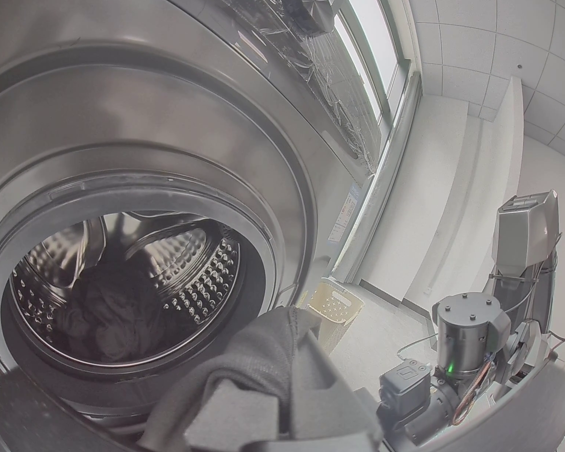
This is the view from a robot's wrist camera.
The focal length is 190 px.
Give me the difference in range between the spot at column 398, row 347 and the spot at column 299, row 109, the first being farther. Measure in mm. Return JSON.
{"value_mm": 998}
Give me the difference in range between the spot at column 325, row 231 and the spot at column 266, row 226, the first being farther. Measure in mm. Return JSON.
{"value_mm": 96}
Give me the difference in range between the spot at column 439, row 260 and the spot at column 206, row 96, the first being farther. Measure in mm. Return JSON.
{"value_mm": 1810}
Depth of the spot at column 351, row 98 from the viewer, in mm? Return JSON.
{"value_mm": 194}
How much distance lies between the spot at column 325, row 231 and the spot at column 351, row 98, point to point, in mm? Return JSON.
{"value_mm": 190}
